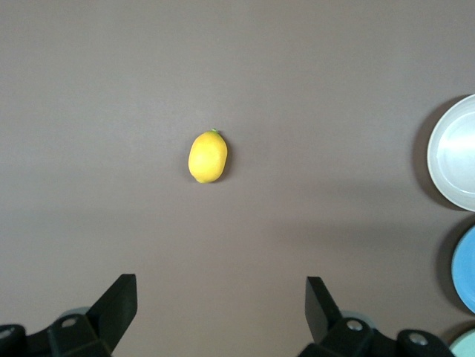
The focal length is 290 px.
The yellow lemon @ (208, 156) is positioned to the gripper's left.
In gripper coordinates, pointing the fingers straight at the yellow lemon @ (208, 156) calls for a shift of 0.040 metres to the left and 0.076 metres up.
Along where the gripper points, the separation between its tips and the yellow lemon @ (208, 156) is 0.311 metres.
